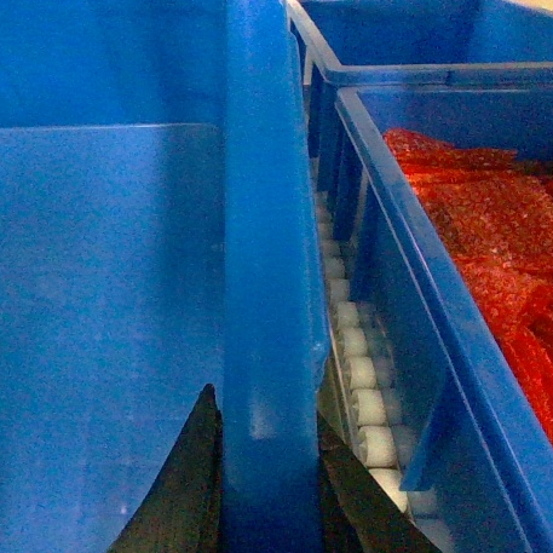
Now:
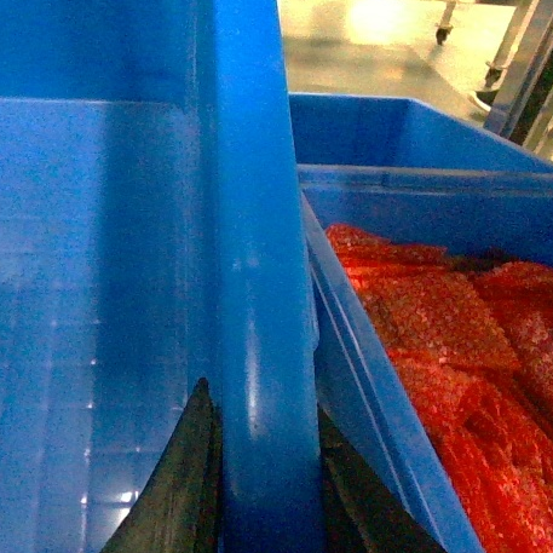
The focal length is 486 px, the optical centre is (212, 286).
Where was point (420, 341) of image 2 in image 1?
[483, 247]
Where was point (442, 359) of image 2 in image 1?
[506, 264]
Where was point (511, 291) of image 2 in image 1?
out of view
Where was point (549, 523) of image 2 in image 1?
out of view
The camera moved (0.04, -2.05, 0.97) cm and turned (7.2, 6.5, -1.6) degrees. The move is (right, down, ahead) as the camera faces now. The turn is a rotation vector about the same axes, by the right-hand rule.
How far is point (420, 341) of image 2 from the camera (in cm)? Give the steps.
Match in image 1: (483, 247)
Lens distortion: small
With the camera's turn undone = (483, 247) rotated by (-7.2, -6.5, 1.6) degrees = (415, 315)
Parallax in y = 315 - 341 = -26 px
Pixels from centre = 315 - 286 = 29 px
Depth = (focal length * move down - pixels from centre * move ahead) / parallax = (486 * (-2.05) - 29 * 0.97) / (-26) = (-996.3 - 28.13) / (-26) = -1024.43 / (-26) = 39.4 cm
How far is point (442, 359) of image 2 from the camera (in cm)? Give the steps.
Match in image 1: (506, 264)
Lens distortion: small
With the camera's turn undone = (506, 264) rotated by (-7.2, -6.5, 1.6) degrees = (436, 332)
Parallax in y = 332 - 359 = -27 px
Pixels from centre = 332 - 286 = 46 px
Depth = (focal length * move down - pixels from centre * move ahead) / parallax = (486 * (-2.05) - 46 * 0.97) / (-27) = (-996.3 - 44.62) / (-27) = -1040.92 / (-27) = 38.6 cm
